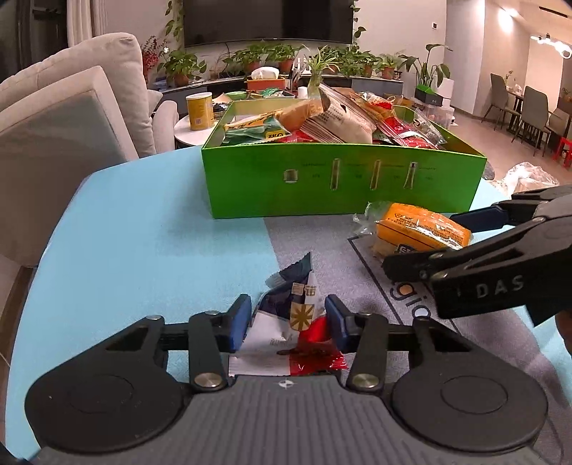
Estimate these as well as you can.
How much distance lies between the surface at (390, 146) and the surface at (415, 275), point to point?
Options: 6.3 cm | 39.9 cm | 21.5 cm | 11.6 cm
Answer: 11.6 cm
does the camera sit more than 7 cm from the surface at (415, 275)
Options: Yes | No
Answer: Yes
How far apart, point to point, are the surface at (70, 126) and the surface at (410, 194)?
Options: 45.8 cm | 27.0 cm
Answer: 45.8 cm
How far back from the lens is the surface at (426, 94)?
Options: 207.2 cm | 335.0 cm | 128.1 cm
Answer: 207.2 cm
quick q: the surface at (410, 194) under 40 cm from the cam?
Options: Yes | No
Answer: Yes
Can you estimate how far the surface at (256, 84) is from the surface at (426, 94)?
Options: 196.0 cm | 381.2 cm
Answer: 196.0 cm
